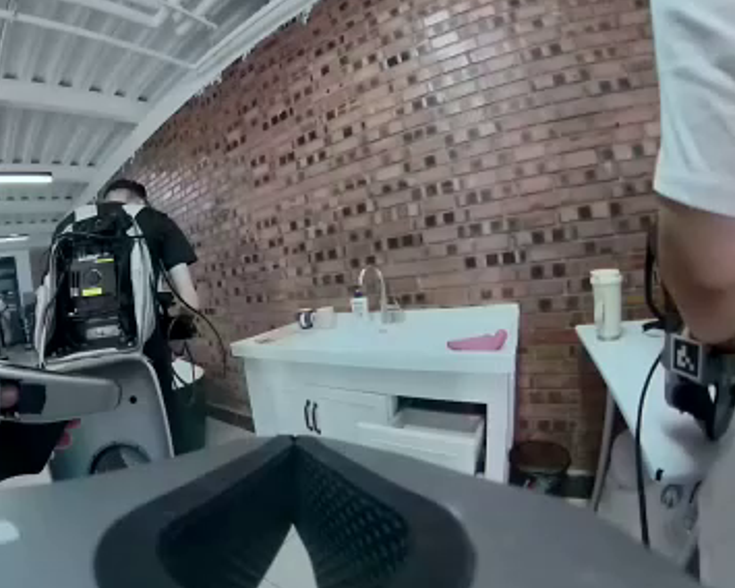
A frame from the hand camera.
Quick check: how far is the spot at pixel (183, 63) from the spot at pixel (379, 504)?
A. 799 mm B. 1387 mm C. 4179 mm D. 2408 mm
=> D.
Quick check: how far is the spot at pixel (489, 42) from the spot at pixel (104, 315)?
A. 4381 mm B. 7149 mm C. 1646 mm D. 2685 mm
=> C.
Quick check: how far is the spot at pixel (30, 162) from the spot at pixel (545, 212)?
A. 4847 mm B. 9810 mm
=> A.
